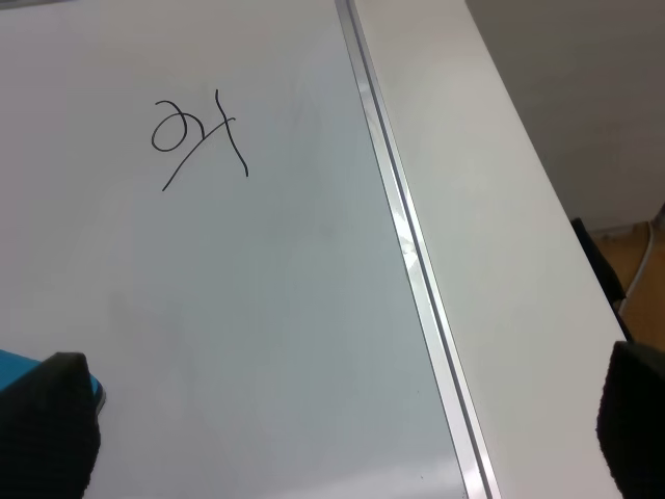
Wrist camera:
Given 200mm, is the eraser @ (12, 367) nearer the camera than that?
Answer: No
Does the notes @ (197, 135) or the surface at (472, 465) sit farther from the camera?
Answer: The notes @ (197, 135)
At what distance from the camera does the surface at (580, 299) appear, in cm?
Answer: 45.5cm
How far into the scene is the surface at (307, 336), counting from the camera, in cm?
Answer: 43.6cm
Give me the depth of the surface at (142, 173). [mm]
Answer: 529mm
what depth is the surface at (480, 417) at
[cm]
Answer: 40.1cm
